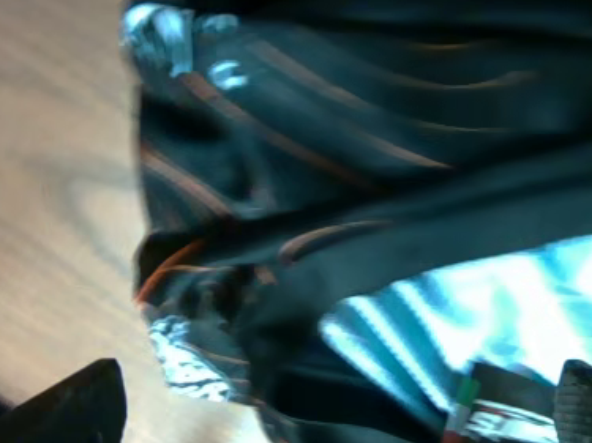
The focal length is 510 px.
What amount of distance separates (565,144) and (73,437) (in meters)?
0.129

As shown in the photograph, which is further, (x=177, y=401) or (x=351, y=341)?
(x=177, y=401)

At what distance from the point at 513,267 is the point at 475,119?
53 millimetres

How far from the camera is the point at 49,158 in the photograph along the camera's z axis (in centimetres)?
22.4

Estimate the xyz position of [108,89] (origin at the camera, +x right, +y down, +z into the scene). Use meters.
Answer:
(-0.071, -0.051, 0.200)

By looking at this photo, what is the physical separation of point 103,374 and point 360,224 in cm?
7.8

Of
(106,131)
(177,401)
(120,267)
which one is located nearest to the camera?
(106,131)

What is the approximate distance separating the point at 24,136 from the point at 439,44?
17.7cm

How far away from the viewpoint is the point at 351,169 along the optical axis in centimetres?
14.4

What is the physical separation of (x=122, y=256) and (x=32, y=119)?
6.7cm

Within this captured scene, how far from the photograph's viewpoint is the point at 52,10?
0.636 ft

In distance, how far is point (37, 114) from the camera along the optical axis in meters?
0.217

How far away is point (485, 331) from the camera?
0.567ft

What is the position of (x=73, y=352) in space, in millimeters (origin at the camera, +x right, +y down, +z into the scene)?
(-113, 67, 273)

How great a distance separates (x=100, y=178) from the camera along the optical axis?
219 mm

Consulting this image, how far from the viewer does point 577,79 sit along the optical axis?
0.130m

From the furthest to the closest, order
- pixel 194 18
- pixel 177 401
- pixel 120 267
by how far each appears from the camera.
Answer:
1. pixel 177 401
2. pixel 120 267
3. pixel 194 18

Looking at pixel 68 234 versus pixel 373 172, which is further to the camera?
pixel 68 234

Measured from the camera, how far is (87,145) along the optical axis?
0.704 ft

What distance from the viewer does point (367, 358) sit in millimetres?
180

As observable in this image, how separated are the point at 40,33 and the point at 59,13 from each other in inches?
0.50

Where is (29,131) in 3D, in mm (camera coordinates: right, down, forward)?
(-111, -38, 222)

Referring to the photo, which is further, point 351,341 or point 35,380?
point 35,380
